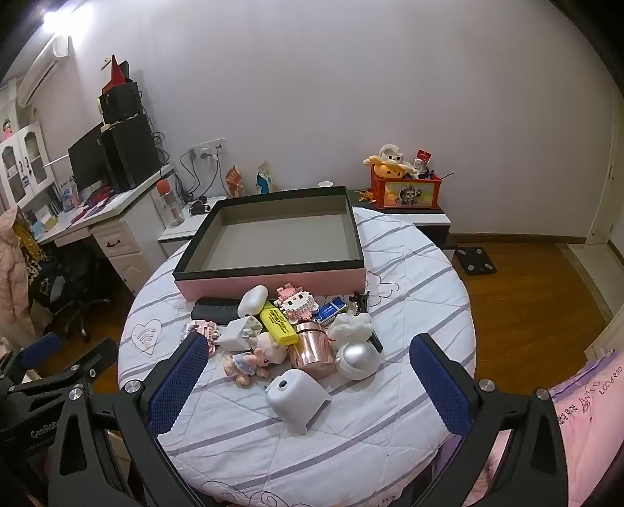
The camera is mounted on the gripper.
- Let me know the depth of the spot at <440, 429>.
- Roughly 177 millimetres.
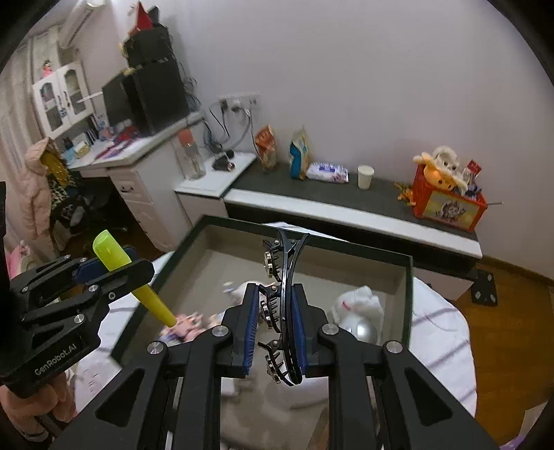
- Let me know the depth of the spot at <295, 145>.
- Roughly 849 millimetres.
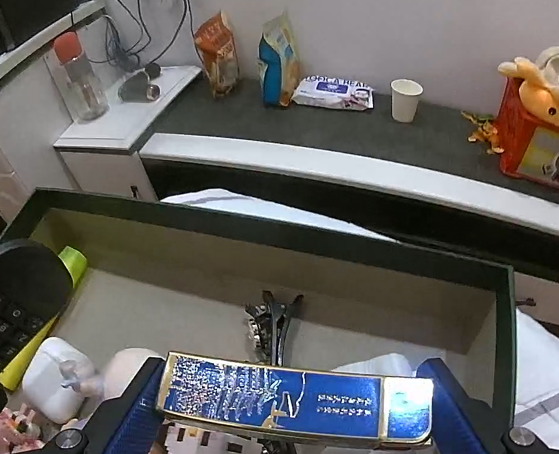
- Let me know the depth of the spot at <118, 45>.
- Roughly 1004 millimetres.
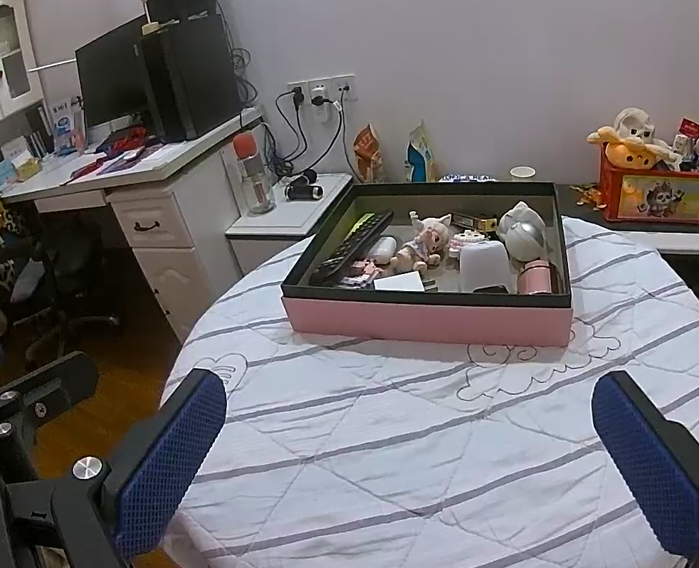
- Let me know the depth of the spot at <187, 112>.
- Roughly 1204 millimetres.
